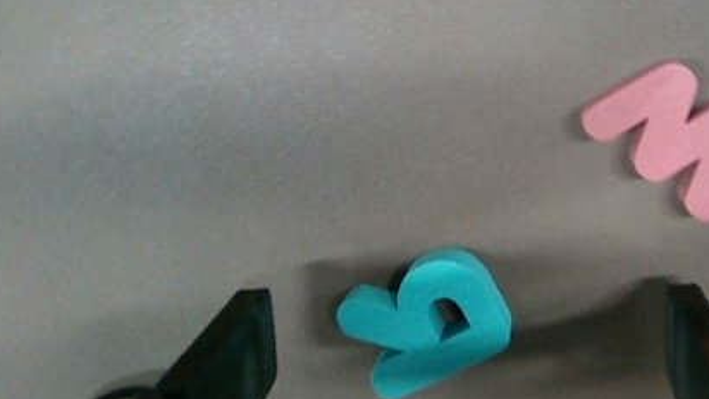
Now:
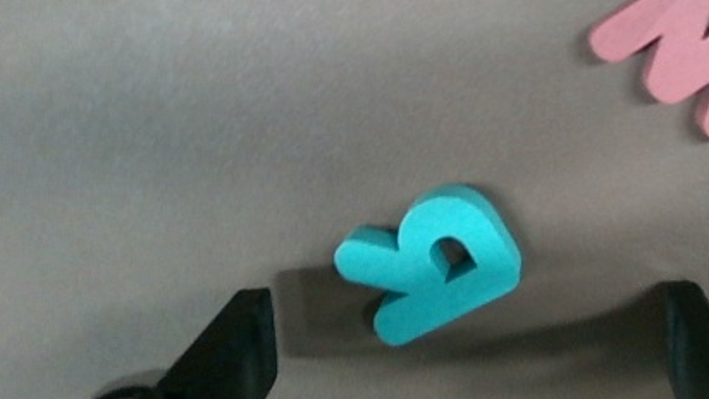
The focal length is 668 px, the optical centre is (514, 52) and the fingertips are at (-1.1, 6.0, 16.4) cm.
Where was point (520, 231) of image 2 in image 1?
[512, 294]
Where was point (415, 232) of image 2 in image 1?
[413, 293]
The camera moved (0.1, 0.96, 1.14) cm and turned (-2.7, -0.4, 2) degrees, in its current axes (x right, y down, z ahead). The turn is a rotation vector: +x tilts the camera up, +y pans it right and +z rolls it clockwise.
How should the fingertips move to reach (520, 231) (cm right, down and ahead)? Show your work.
Same point in image 1: (512, 294)
Lens distortion: small
Corrected for the turn = (512, 294) rotated by (2.7, 0.4, -2) degrees = (524, 259)
Parallax in y = 259 - 231 = 28 px
Pixels from centre = 259 - 52 = 207 px
Depth = (focal length × move down - pixels from centre × move ahead) / parallax = (668 × 0.96 - 207 × 1.14) / 28 = (641.28 - 235.98) / 28 = 405.3 / 28 = 14.5 cm
Right of the camera = (x - centre x) × depth / focal length = (520 - 514) × 14.5 / 668 = 0.1 cm
Down from the camera = (y - centre y) × depth / focal length = (231 - 52) × 14.5 / 668 = 3.9 cm
From the fingertips = (right, down, depth) - fingertips = (0.1, 3.9, 14.5) - (-1.1, 6.0, 16.4) = (1.2, -2.1, -1.9) cm
Between the fingers? no
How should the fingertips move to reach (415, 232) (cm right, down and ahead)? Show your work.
Same point in image 1: (413, 293)
Lens distortion: small
Corrected for the turn = (413, 293) rotated by (2.7, 0.4, -2) degrees = (427, 261)
Parallax in y = 261 - 232 = 29 px
Pixels from centre = 261 - 52 = 209 px
Depth = (focal length × move down - pixels from centre × move ahead) / parallax = (668 × 0.96 - 209 × 1.14) / 29 = (641.28 - 238.26) / 29 = 403.02 / 29 = 13.9 cm
Right of the camera = (x - centre x) × depth / focal length = (415 - 514) × 13.9 / 668 = -2.1 cm
Down from the camera = (y - centre y) × depth / focal length = (232 - 52) × 13.9 / 668 = 3.7 cm
From the fingertips = (right, down, depth) - fingertips = (-2.1, 3.7, 13.9) - (-1.1, 6.0, 16.4) = (-1.0, -2.3, -2.5) cm
Between the fingers? no
